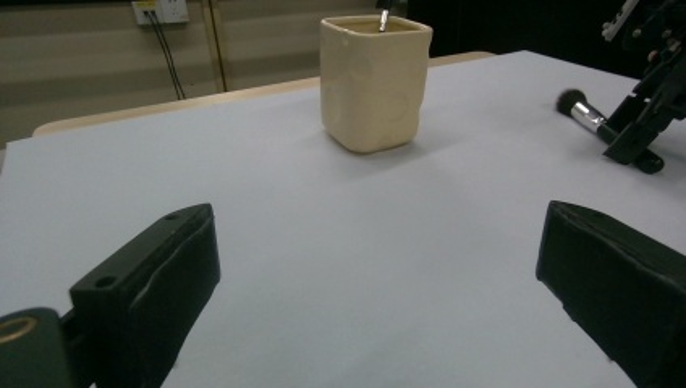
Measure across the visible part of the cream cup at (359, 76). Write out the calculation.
True size ≈ 9.5 cm
Edges: (321, 76), (426, 76)
Apparent size = 426 - 321 = 105 px
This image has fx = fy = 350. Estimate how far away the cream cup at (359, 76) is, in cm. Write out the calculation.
Depth = focal length · true size / apparent size = 350 · 9.5 / 105 = 31.7 cm
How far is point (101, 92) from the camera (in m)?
1.233
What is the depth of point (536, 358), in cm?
17.5
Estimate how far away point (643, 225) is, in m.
0.260
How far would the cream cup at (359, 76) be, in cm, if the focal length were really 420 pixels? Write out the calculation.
Depth = focal length · true size / apparent size = 420 · 9.5 / 105 = 38.0 cm
